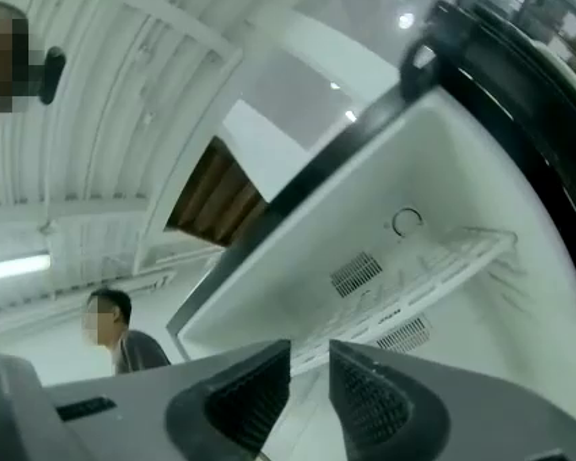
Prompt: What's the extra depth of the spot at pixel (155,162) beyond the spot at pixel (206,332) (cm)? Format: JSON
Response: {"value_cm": 156.7}

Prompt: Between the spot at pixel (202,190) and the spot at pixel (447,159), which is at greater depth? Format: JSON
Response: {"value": "spot at pixel (202,190)"}

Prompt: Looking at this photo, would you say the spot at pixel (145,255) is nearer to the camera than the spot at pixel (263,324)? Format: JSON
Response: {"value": false}

